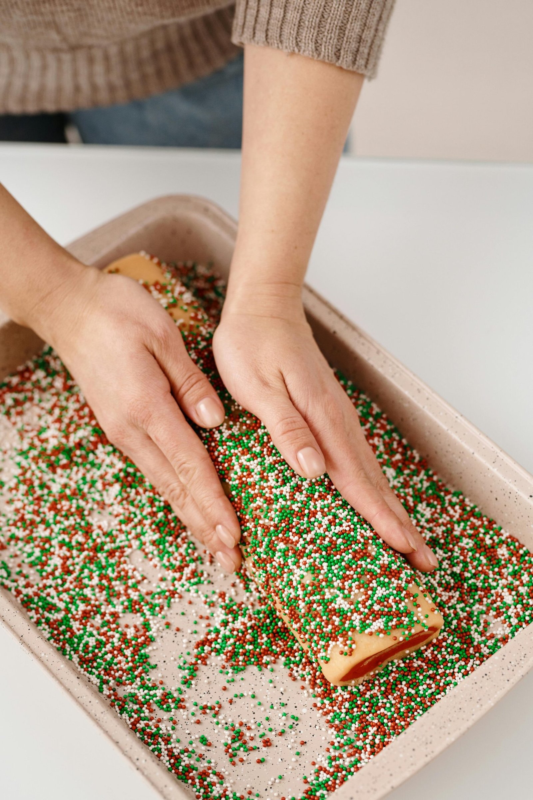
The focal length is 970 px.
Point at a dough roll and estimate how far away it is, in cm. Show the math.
Location: (298, 519)
Edges: (138, 254), (384, 663)
Span in pixels = sqrt((384 - 138)^2 + (663 - 254)^2) = 477 px
True span ≈ 24.5 cm
Distance = focal length * true span / span in pixels = 970 * 24.5 / 477 = 49.8 cm
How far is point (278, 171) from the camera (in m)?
0.54
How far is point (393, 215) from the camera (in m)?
0.69
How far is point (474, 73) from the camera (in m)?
0.67
